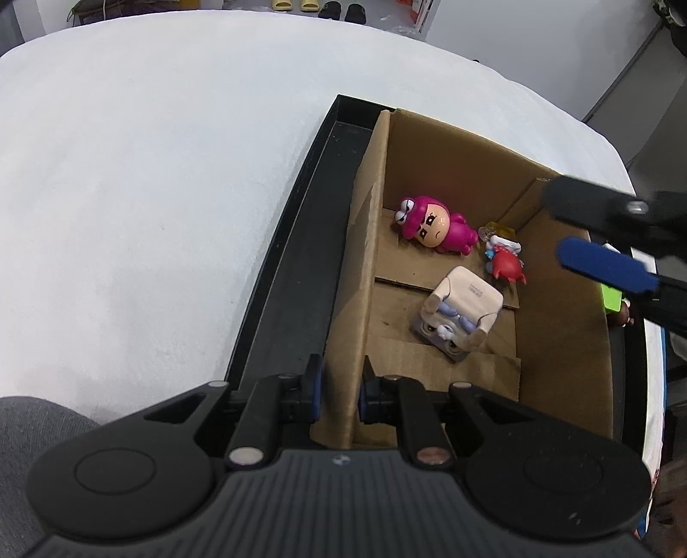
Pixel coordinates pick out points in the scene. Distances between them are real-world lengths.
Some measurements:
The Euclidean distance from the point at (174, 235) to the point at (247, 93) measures 17.9 centimetres.
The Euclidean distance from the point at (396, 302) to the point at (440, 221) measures 5.8 centimetres.
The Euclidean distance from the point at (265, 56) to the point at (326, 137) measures 18.0 centimetres.
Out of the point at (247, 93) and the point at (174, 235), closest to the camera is the point at (174, 235).
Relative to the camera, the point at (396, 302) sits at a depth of 19.8 centimetres.
